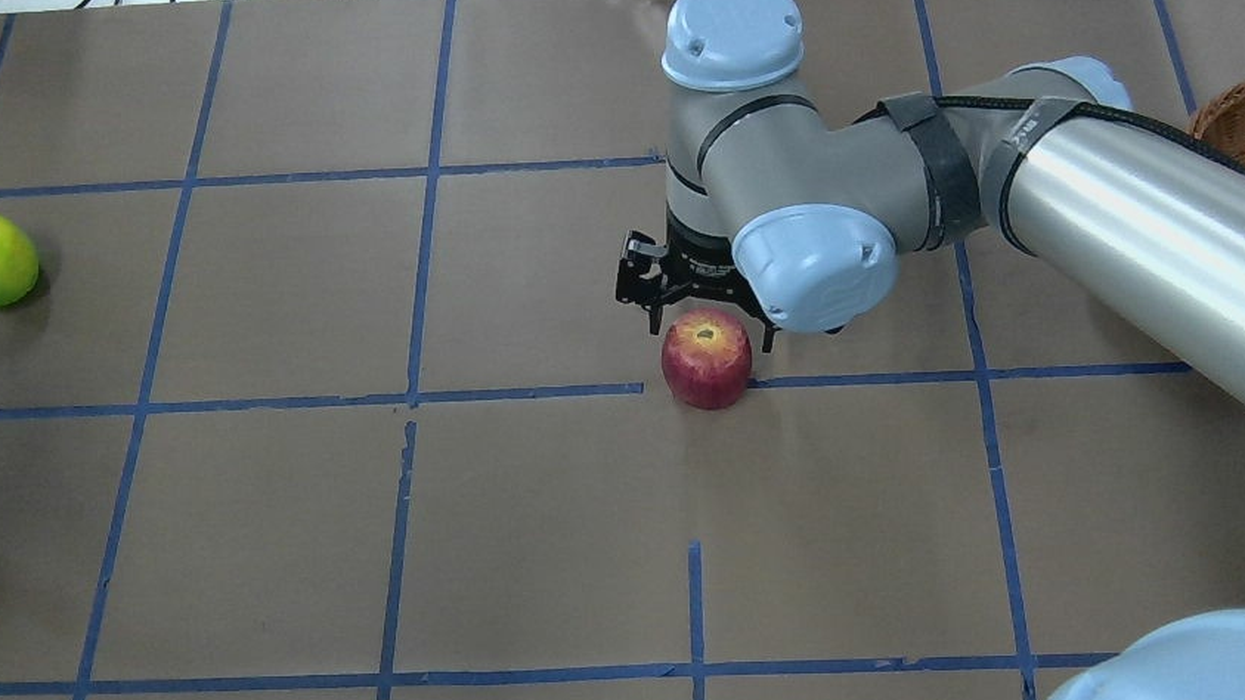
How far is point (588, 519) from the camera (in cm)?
84.0
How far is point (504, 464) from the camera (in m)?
0.86
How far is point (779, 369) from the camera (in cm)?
88.5
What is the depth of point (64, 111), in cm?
105.2
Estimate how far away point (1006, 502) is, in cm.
82.9
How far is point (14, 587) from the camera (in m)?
0.84
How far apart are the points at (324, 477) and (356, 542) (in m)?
0.07
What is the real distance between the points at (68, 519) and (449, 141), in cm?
47.7
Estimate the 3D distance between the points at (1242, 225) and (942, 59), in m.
0.68
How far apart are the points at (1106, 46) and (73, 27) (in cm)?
107.4
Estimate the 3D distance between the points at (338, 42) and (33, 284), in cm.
38.1
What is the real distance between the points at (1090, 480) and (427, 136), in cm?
68.4
